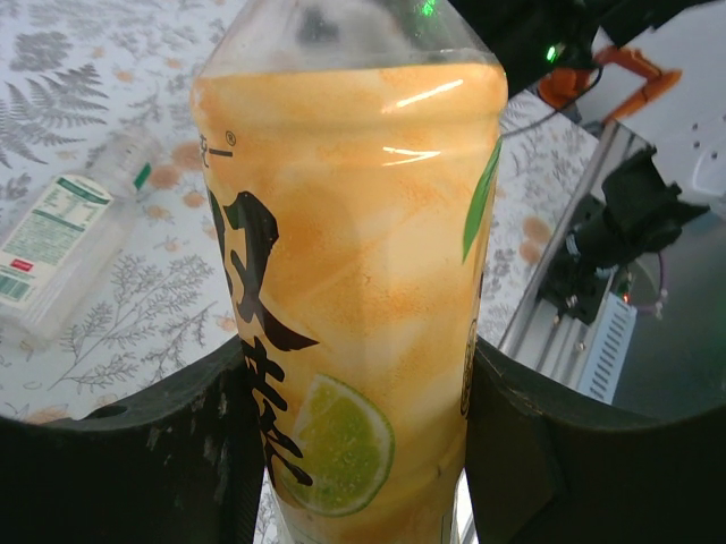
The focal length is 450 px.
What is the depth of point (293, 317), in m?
0.079
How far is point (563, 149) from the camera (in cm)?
65.0
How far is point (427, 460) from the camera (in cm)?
9.7
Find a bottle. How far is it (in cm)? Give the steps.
Position in the image: (76, 227)
Endpoints: (33, 204), (110, 260)
Size in pixels = √((110 − 33)² + (260 − 204)²) = 95 px
Real size ≈ 7.6 cm
Distance from the camera = focal length × real size / size in pixels = 450 × 7.6 / 95 = 36.0 cm
